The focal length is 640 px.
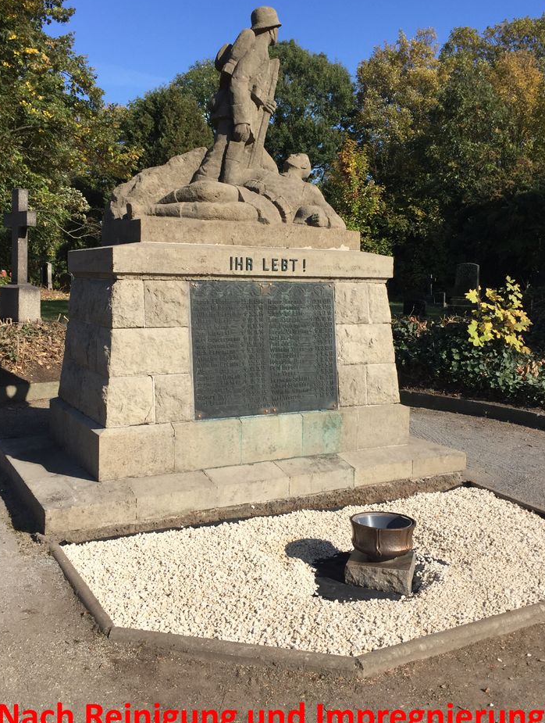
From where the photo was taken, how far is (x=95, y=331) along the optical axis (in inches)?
206

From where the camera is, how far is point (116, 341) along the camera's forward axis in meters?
4.89

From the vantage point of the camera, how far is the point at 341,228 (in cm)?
607

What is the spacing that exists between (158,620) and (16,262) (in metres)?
10.9

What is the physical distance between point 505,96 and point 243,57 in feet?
93.1

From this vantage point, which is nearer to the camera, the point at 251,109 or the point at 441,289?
the point at 251,109

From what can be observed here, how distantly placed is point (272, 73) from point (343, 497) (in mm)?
4260

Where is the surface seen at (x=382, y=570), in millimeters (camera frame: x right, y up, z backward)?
(645, -1227, -3748)

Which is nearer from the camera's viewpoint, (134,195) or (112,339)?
(112,339)

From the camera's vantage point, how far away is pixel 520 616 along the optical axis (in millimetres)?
3433

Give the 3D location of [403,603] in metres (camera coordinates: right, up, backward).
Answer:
(0.74, -1.36, -3.58)

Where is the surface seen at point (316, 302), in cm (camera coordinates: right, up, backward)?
(40, 53, -573)

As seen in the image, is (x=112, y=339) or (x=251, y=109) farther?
(x=251, y=109)

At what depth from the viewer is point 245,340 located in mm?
5438

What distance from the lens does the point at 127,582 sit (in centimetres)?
376

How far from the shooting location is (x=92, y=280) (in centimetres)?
547

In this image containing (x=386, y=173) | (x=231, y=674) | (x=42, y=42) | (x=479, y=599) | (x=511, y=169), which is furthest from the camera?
(x=386, y=173)

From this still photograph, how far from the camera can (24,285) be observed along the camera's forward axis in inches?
476

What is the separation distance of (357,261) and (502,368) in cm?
388

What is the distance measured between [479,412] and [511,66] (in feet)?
97.4

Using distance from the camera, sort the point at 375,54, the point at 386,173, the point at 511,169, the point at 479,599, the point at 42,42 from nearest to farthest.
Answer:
1. the point at 479,599
2. the point at 42,42
3. the point at 511,169
4. the point at 386,173
5. the point at 375,54

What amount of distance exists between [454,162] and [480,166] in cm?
101

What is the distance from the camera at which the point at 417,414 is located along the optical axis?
848cm
